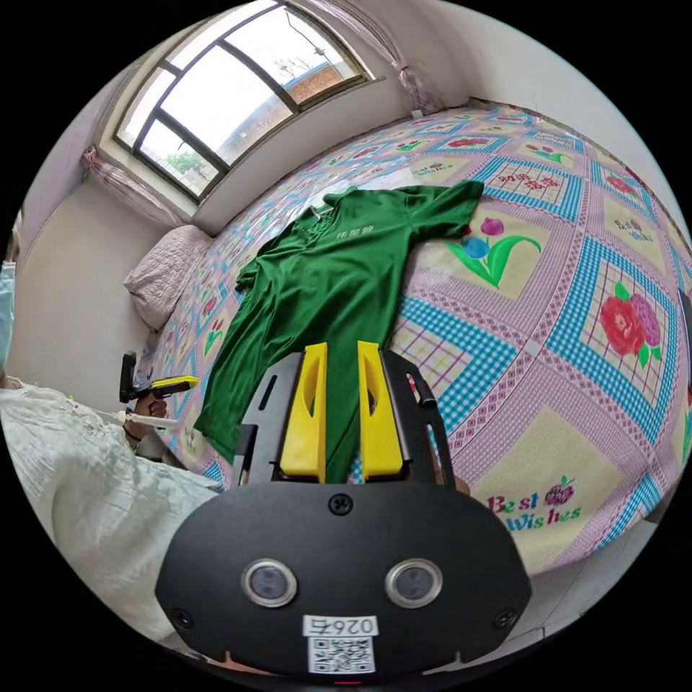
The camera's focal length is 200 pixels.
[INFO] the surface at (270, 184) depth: 145 cm
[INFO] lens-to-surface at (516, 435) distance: 16 cm
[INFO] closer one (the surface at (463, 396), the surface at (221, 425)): the surface at (463, 396)
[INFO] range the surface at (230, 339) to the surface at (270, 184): 183 cm
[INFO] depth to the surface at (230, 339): 52 cm
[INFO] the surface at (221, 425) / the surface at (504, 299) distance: 62 cm
